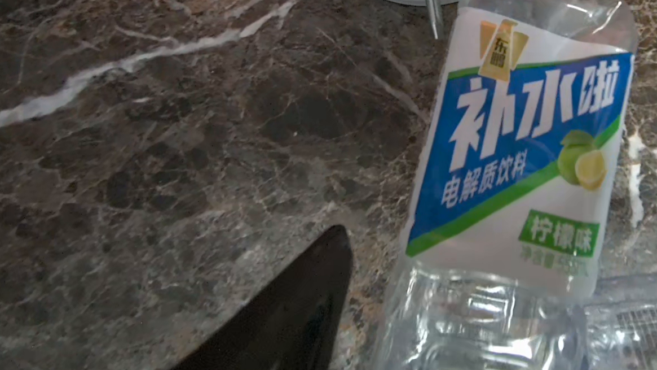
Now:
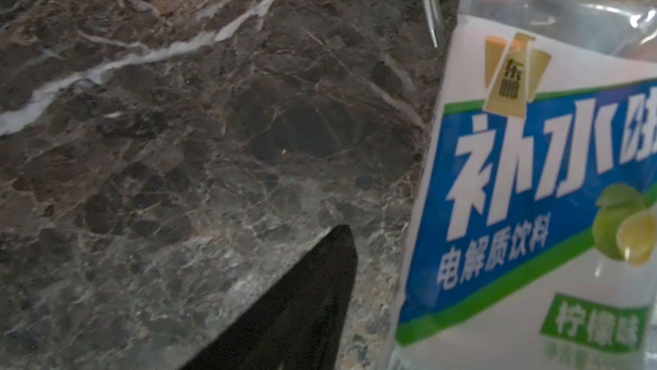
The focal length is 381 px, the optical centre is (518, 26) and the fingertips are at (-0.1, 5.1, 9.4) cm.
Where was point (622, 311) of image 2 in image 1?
[580, 224]
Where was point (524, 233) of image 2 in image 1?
[508, 165]
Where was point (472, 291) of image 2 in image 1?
[468, 209]
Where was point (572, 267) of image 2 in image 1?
[543, 190]
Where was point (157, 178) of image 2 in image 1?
[177, 157]
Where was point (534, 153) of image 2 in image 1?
[516, 106]
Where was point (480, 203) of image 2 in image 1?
[475, 143]
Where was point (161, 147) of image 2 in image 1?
[184, 129]
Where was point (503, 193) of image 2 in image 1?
[492, 135]
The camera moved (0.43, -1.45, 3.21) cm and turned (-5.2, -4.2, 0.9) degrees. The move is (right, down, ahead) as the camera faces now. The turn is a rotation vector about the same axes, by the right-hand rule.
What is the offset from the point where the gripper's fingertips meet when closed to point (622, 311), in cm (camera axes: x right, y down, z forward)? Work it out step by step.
Same point in image 1: (580, 224)
Lens distortion: small
Without the rotation = (580, 224) rotated by (5.2, 4.2, -0.9) degrees = (609, 183)
Disparity in y = 183 - 311 = -128 px
Pixels from centre = 183 - 26 = 157 px
Depth = (focal length * move down - pixels from centre * move ahead) / disparity = (381 * (-1.45) - 157 * 3.21) / (-128) = (-552.45 - 503.97) / (-128) = -1056.42 / (-128) = 8.3 cm
Right of the camera: about 2.3 cm
Down from the camera: about 5.8 cm
Offset = (right, down, depth) - fingertips = (2.3, 5.8, 8.3) - (-0.1, 5.1, 9.4) = (2.4, 0.7, -1.1) cm
Between the fingers? maybe
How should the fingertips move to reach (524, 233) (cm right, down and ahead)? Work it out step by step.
Same point in image 1: (508, 165)
Lens distortion: small
Without the rotation = (508, 165) rotated by (5.2, 4.2, -0.9) degrees = (538, 127)
Disparity in y = 127 - 233 = -106 px
Pixels from centre = 127 - 26 = 101 px
Depth = (focal length * move down - pixels from centre * move ahead) / disparity = (381 * (-1.45) - 101 * 3.21) / (-106) = (-552.45 - 324.21) / (-106) = -876.66 / (-106) = 8.3 cm
Right of the camera: about 0.1 cm
Down from the camera: about 4.2 cm
Offset = (right, down, depth) - fingertips = (0.1, 4.2, 8.3) - (-0.1, 5.1, 9.4) = (0.2, -0.9, -1.1) cm
Between the fingers? maybe
